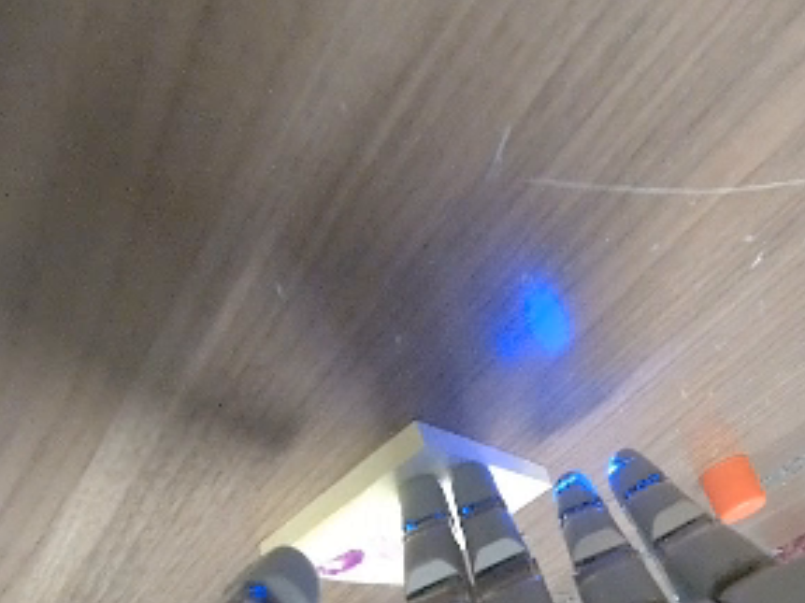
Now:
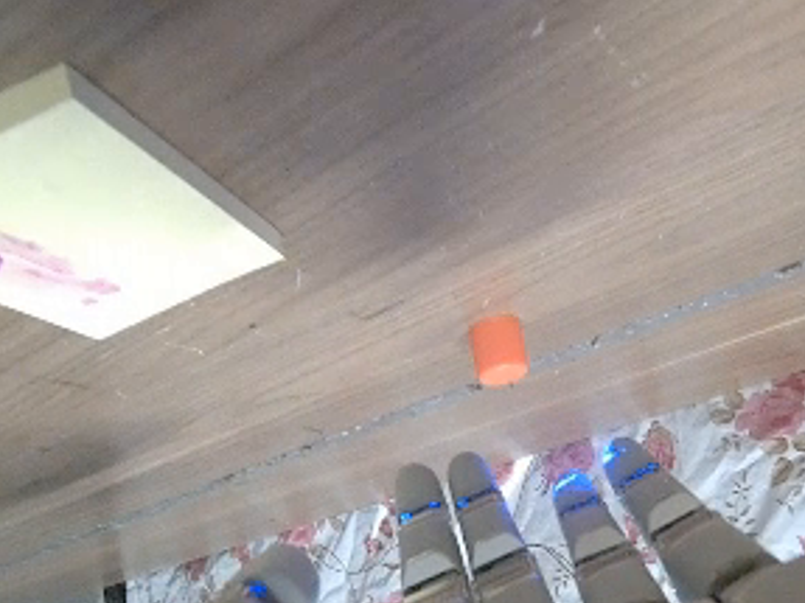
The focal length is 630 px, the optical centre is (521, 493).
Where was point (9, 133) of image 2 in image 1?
[386, 479]
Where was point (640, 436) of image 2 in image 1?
out of view
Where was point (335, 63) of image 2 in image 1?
[596, 347]
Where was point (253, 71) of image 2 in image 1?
[537, 376]
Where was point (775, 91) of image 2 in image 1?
out of view
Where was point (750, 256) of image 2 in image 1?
out of view
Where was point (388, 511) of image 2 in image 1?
out of view
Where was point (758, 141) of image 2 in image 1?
out of view
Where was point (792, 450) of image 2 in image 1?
out of view
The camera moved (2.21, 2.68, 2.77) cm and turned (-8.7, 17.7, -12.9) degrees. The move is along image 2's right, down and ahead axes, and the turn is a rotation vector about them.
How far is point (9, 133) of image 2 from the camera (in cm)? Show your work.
Same point in image 1: (386, 479)
Lens distortion: small, but non-square pixels can throw off triangulation
Estimated depth ≈ 14.0 cm
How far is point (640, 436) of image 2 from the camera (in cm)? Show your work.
Same point in image 1: out of view, so can't triangulate
Estimated depth ≈ 62.7 cm
